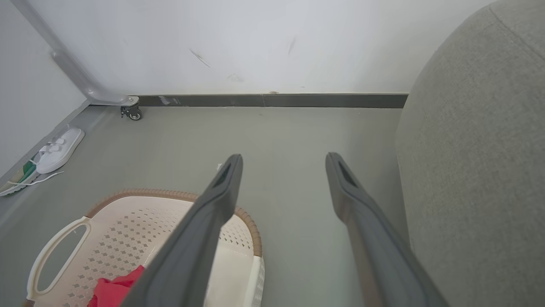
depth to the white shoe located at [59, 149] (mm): 641
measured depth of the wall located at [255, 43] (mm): 515
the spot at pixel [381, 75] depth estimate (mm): 514
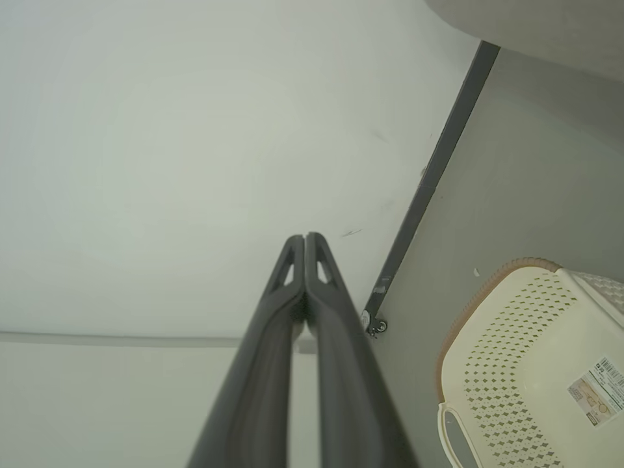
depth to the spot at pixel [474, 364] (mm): 530
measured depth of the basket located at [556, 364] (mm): 458
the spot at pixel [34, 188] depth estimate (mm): 627
